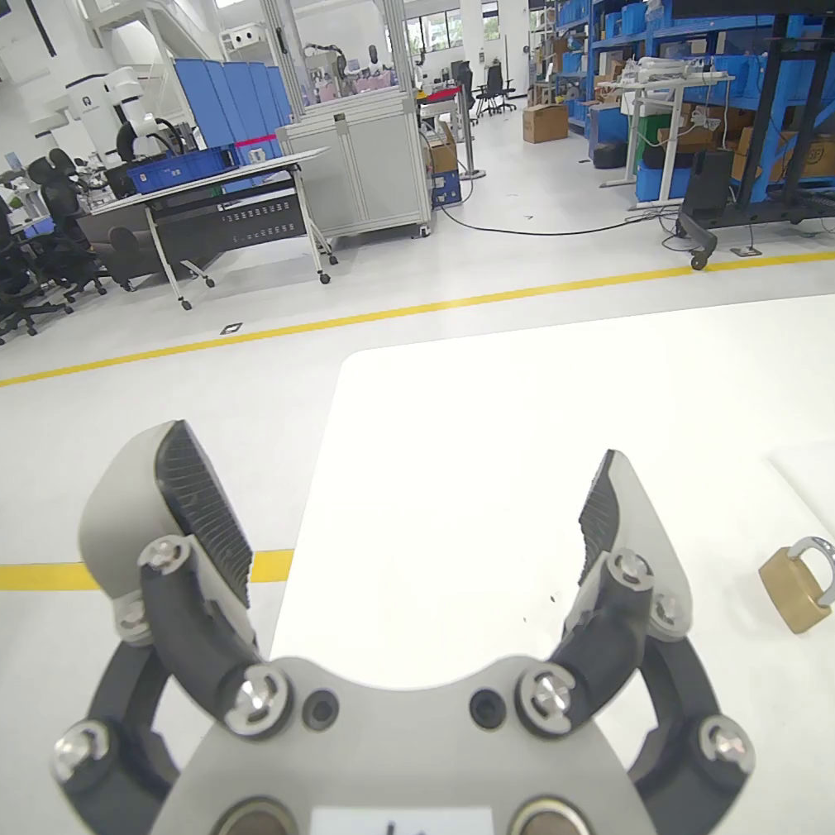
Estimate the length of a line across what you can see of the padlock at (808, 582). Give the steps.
Actual span ≈ 4.2 cm
Endpoints: (787, 547), (828, 614)
Span in pixels = √((828 - 787)² + (614 - 547)²) = 79 px
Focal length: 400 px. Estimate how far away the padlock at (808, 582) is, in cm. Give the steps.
Depth = focal length · actual span / span in pixels = 400 · 4.2 / 79 = 21.3 cm
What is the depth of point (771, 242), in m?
1.995
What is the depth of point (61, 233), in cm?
329.9
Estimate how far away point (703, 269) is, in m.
1.922
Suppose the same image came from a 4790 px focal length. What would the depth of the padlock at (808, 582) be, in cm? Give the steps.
Depth = focal length · actual span / span in pixels = 4790 · 4.2 / 79 = 254.7 cm
